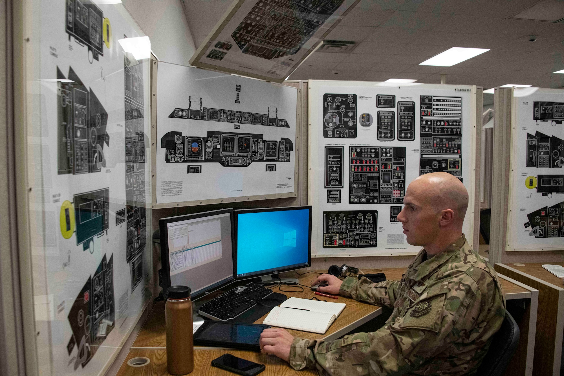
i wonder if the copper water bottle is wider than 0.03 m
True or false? True.
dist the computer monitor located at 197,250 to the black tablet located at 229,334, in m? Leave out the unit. 0.4
